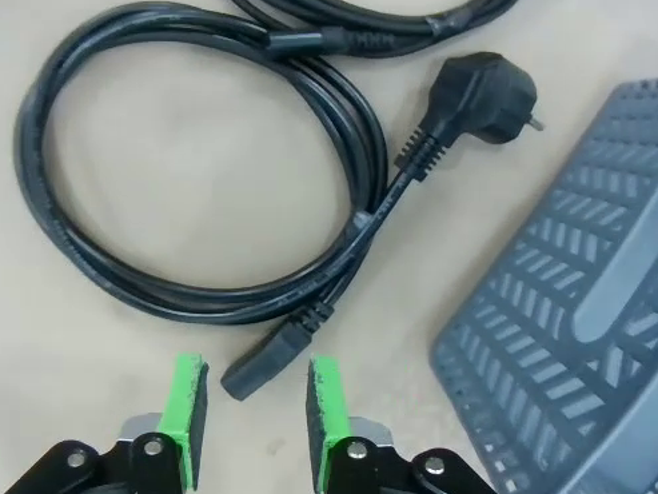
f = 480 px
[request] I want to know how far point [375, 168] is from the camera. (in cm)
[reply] 21.0 cm.
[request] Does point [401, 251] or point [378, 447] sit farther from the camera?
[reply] Point [401, 251].
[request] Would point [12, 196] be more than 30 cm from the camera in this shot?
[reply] No.
